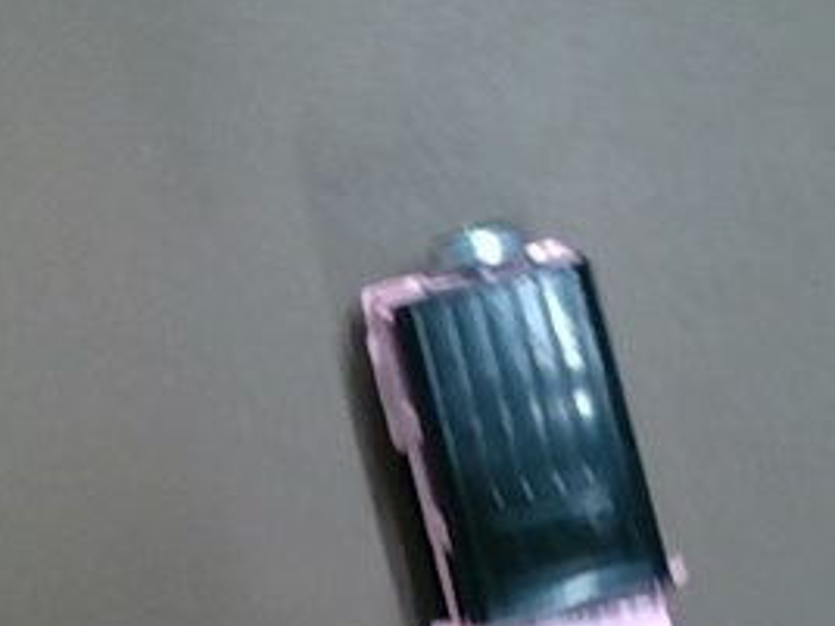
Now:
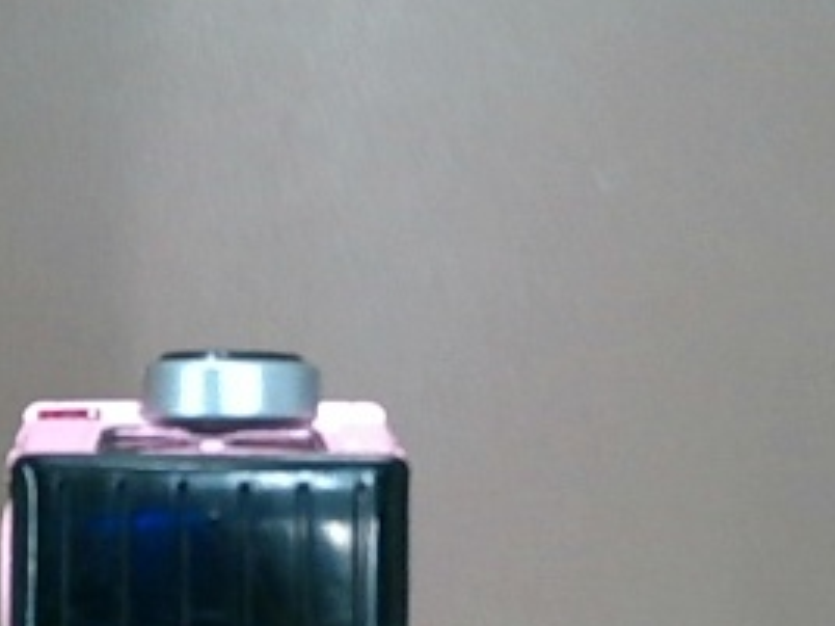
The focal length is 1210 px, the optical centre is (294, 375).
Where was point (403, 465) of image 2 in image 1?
moved
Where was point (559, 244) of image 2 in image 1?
out of view
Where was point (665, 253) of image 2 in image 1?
out of view
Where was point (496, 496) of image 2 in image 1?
out of view
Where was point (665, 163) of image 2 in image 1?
out of view
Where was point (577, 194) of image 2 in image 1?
out of view
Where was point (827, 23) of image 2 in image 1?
out of view
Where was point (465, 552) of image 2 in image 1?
out of view
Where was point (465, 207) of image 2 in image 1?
out of view
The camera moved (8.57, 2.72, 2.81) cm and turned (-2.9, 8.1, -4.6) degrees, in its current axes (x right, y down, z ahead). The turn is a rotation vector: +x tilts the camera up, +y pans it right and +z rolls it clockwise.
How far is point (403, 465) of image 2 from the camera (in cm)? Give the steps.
In image 1: it moved, so can't triangulate
Depth ≈ 13.6 cm
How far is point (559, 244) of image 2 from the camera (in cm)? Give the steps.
In image 1: out of view, so can't triangulate
Depth ≈ 29.4 cm
